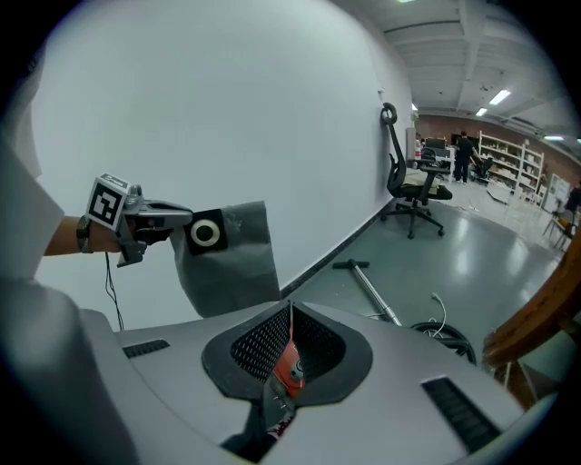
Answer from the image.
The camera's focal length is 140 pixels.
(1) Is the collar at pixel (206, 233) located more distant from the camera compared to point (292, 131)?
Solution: no
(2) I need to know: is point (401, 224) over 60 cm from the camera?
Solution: yes
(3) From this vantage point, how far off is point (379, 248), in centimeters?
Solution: 102.8 cm
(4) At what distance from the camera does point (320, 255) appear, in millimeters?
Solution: 944 mm
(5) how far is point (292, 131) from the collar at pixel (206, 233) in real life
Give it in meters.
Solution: 0.556 m
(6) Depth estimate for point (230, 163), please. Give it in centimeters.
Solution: 43.8 cm
